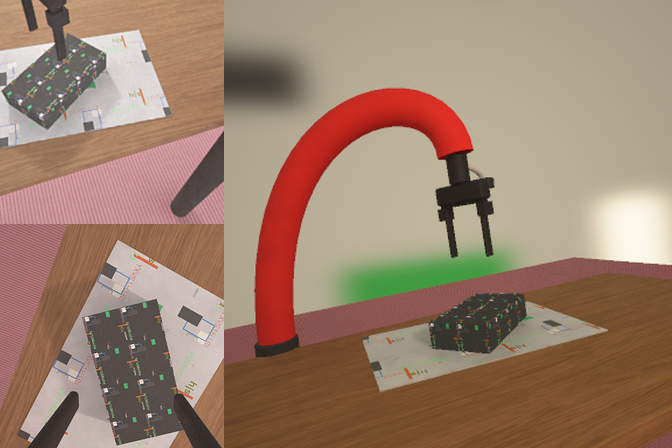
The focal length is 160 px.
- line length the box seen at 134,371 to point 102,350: 61 mm
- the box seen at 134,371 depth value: 250 mm
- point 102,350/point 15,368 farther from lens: Point 15,368
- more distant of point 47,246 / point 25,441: Point 47,246
